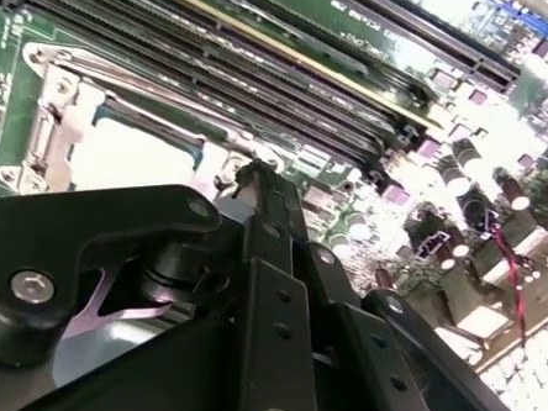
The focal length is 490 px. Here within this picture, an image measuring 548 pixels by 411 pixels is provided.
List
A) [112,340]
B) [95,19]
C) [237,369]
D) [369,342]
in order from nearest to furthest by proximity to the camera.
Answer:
[237,369] → [369,342] → [95,19] → [112,340]

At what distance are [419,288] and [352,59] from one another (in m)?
0.115

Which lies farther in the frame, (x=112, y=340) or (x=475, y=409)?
(x=112, y=340)

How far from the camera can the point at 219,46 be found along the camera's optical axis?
0.166 meters

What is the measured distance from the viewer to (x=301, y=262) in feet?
0.410

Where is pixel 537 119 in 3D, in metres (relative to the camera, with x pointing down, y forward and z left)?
(-0.031, 0.187, -0.095)

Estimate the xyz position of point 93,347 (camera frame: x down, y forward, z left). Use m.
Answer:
(0.072, 0.238, 0.092)

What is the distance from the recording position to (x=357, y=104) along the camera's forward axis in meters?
0.177

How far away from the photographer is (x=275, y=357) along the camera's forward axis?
0.077m

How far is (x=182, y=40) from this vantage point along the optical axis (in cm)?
16.5

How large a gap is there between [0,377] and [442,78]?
16.1cm

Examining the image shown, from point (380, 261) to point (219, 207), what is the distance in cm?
11.5

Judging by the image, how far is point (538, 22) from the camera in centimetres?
16.0

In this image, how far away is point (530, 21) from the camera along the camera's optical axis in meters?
0.161

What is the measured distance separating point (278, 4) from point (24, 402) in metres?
0.138

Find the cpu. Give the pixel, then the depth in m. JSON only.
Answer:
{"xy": [135, 156], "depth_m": 0.184}

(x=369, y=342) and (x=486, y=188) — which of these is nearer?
(x=369, y=342)

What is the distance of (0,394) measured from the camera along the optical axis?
0.065 m
